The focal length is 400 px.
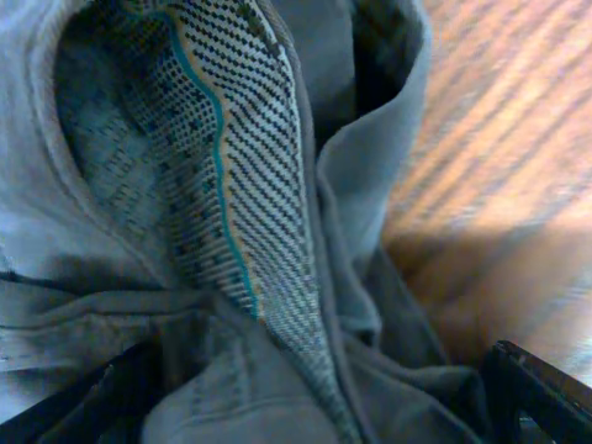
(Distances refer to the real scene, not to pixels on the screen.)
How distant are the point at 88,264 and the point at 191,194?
29 mm

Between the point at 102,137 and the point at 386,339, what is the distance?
0.080 metres

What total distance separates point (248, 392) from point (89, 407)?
27 millimetres

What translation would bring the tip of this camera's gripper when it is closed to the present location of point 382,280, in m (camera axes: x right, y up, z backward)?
(0.016, 0.019, -0.003)

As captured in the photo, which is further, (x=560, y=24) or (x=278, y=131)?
(x=560, y=24)

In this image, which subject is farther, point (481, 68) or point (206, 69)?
point (481, 68)

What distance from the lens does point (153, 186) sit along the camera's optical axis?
0.301ft

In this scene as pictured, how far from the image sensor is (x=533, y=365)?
0.075 meters

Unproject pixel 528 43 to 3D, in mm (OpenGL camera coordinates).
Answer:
(62, 47, -101)

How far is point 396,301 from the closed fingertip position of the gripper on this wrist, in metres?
0.024

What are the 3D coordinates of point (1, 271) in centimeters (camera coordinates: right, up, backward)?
(-6.4, -1.1, -9.2)

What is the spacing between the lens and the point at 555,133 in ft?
0.316

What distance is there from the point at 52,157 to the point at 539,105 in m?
0.113

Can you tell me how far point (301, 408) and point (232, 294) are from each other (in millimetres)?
27

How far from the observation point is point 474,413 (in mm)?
89

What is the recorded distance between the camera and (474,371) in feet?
0.294

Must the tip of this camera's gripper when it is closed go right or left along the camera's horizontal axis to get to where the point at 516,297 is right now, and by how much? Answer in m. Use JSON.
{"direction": "right", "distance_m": 0.049}

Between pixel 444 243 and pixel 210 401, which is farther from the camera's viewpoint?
pixel 444 243

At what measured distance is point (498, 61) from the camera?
104 millimetres

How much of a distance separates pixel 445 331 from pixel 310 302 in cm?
4.5

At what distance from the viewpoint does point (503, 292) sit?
3.80 inches

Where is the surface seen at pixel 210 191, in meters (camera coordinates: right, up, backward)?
(-0.017, 0.006, -0.082)

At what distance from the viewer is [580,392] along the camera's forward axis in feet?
0.209

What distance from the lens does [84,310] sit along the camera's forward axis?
8.9 centimetres
